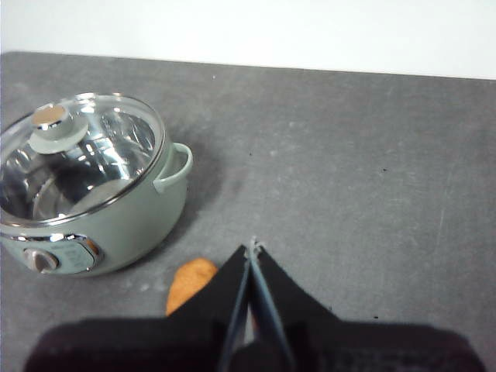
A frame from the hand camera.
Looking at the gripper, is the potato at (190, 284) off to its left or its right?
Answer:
left
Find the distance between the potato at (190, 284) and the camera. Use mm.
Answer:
401
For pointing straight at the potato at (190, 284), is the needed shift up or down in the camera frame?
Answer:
down
